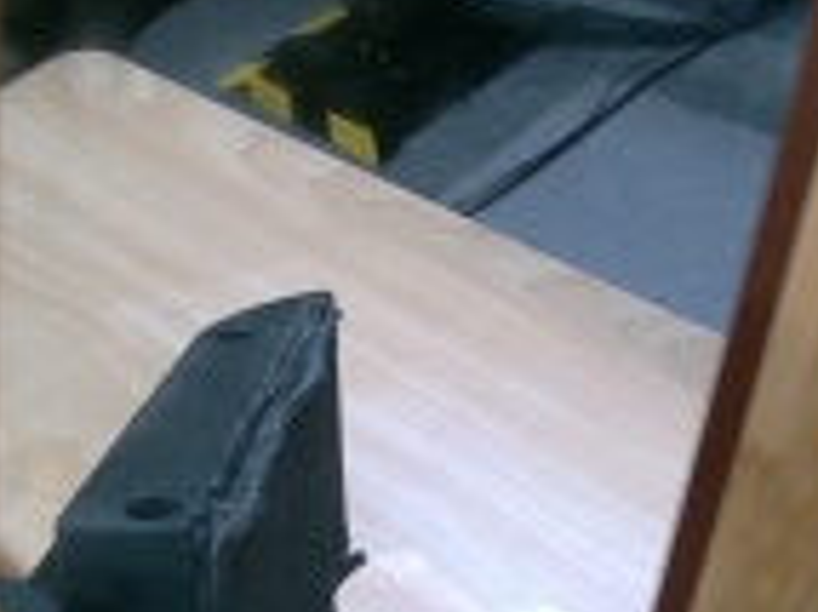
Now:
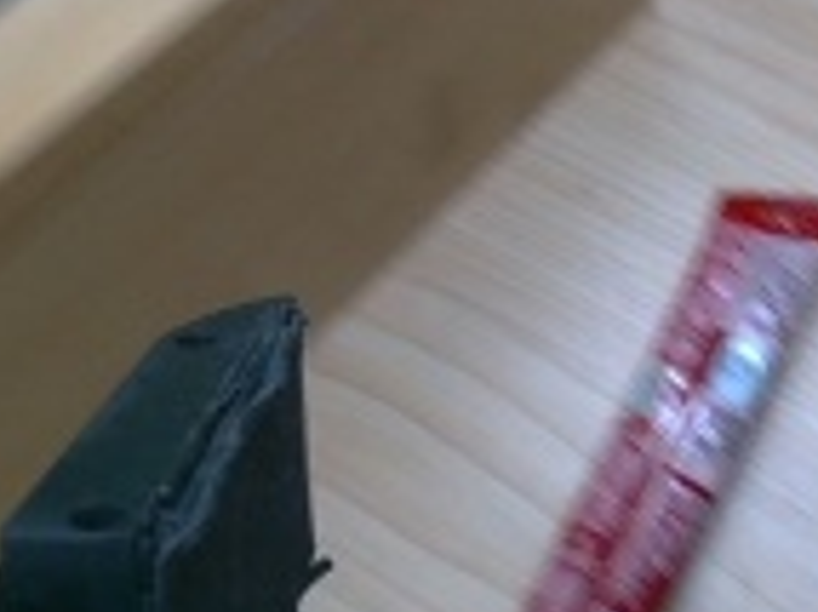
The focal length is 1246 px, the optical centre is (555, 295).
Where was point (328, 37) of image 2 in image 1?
out of view
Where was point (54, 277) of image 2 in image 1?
out of view
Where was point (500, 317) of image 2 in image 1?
out of view
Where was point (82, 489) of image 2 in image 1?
on the gripper
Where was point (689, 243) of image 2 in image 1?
out of view
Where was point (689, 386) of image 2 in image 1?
out of view
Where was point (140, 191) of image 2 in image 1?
out of view
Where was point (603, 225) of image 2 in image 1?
out of view
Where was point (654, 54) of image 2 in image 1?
out of view
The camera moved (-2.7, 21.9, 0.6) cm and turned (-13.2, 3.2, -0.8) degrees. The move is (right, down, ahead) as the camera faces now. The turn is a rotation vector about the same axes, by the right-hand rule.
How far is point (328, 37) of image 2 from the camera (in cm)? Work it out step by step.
In image 1: out of view, so can't triangulate
Depth ≈ 20.1 cm
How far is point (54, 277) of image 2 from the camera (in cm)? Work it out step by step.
In image 1: out of view, so can't triangulate
Depth ≈ 17.7 cm
